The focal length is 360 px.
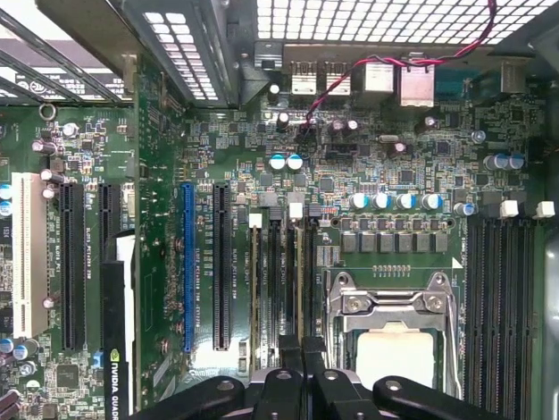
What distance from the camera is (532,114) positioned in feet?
0.673

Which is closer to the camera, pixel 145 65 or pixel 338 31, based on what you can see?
pixel 145 65

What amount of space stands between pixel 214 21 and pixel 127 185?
116 mm

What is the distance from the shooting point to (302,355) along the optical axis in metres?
0.128

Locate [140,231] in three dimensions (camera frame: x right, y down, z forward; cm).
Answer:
(-5.0, 0.8, 12.6)

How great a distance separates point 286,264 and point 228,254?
0.033 metres

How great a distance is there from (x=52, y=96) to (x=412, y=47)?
182 millimetres

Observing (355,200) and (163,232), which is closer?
(163,232)

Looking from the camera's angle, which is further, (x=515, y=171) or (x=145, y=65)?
(x=515, y=171)

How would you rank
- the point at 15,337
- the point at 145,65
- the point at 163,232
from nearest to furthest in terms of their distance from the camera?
the point at 145,65
the point at 163,232
the point at 15,337

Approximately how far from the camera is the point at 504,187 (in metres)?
0.205

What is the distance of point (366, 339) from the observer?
0.635 ft

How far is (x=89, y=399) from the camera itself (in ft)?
0.638

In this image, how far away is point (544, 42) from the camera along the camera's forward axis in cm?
15.3

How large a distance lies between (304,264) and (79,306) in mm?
126

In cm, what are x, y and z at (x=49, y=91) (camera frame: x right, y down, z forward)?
(-11.7, -6.0, 17.8)

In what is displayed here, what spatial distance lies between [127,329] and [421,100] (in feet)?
0.537

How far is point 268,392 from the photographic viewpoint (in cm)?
9.1

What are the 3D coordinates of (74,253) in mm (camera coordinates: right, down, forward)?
(-111, 24, 190)

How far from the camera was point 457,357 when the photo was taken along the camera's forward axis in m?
0.202

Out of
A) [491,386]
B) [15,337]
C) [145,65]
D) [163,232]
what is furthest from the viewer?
[491,386]

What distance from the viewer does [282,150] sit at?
0.199 meters

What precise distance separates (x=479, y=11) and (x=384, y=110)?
0.213 feet
